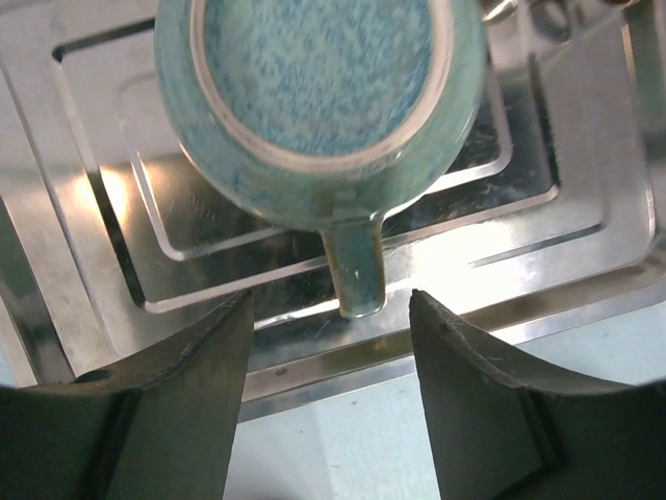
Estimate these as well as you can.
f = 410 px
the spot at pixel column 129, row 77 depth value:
18.7 centimeters
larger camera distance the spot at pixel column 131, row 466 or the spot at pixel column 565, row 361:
The spot at pixel column 565, row 361
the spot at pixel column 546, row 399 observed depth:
5.3 centimeters
